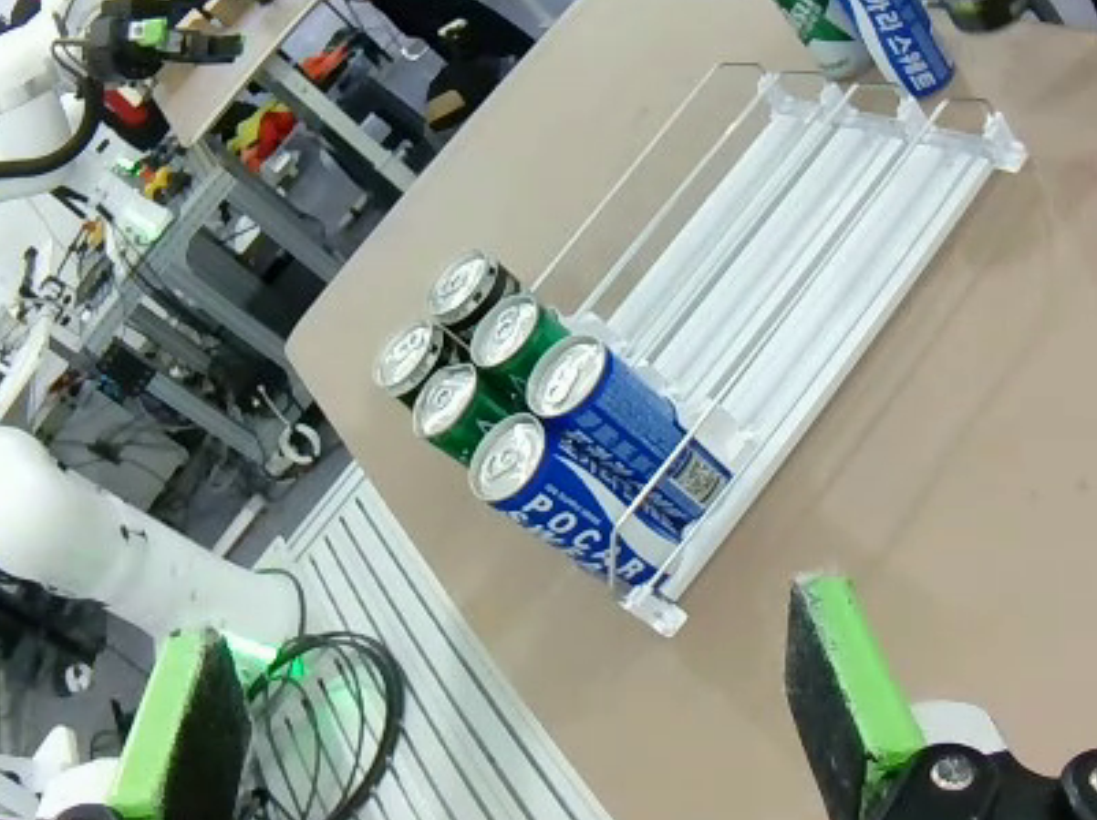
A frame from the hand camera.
Distance, the rack at (775,261) to the blue can at (616,425)? Spell it out.
Nine inches

How far into the scene is the rack at (775,261), counting from the camera? Spell it out.
Twenty-seven inches

Do you know how wide the blue can at (616,425) is? Spell it out.
Two inches

